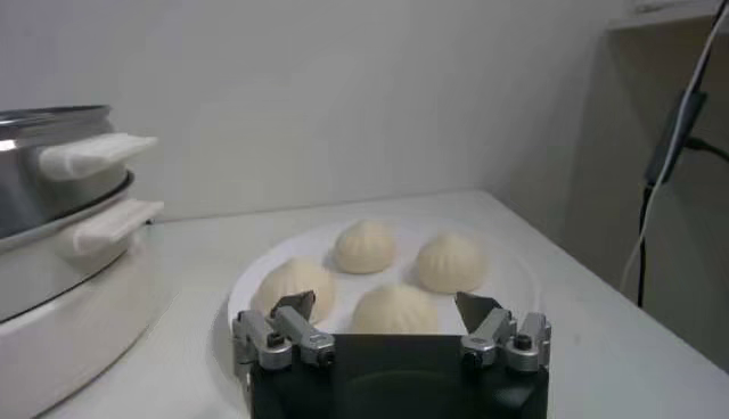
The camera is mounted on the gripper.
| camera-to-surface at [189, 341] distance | 36.7cm |
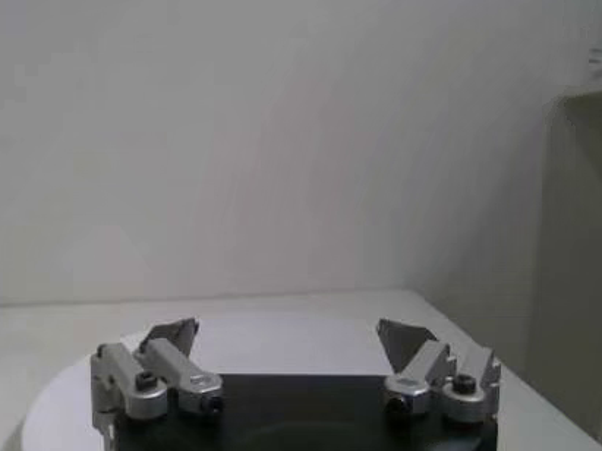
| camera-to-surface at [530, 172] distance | 74.5cm |
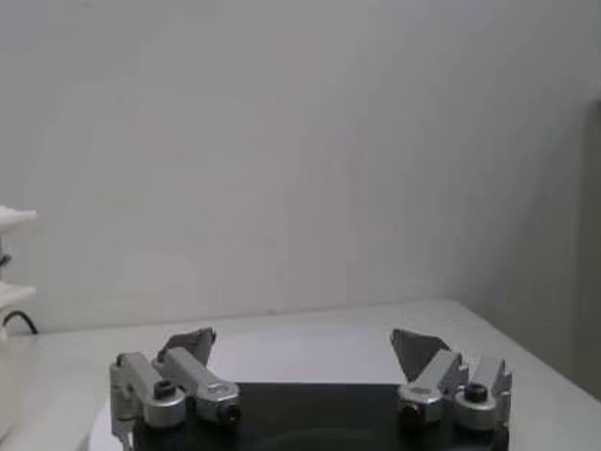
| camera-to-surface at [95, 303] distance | 68.9cm |
